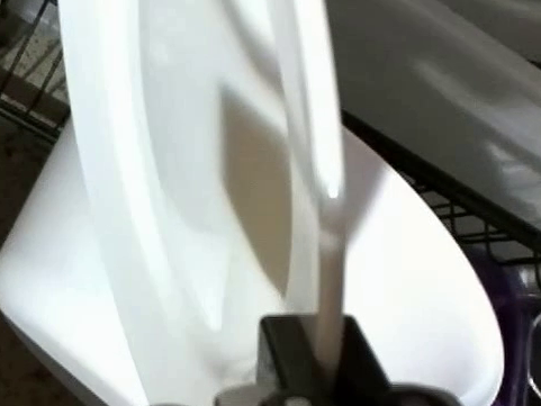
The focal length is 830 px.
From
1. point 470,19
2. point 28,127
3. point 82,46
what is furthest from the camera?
point 470,19

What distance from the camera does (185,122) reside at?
8.37 inches

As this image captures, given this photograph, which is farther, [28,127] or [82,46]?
[28,127]

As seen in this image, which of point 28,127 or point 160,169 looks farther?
point 28,127

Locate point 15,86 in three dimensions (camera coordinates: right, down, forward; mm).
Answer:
(-176, -81, 561)

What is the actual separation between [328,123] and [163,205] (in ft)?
0.207

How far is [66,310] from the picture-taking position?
1.120 feet

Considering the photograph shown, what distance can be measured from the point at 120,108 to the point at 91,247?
0.479 ft

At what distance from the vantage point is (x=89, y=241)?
343mm

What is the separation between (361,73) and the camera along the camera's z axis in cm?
42.2

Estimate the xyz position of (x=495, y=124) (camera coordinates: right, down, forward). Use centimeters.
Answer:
(11.3, -3.9, 44.9)

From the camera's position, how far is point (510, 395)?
1.386 feet

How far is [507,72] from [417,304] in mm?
109

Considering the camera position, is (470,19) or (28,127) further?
(470,19)

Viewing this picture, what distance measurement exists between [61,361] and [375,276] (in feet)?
0.492

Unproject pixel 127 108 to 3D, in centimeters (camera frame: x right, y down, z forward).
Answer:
(-3.6, -2.4, 20.7)

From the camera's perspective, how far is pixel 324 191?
0.166 metres

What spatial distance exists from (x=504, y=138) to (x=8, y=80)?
1.054 ft

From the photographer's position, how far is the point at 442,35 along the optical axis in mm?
368

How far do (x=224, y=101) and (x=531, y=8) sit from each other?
1.726 ft

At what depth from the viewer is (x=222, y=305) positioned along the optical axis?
0.210 m

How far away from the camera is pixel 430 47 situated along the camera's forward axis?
38.1cm

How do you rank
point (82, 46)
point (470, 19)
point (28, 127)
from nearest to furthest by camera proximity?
point (82, 46) → point (28, 127) → point (470, 19)
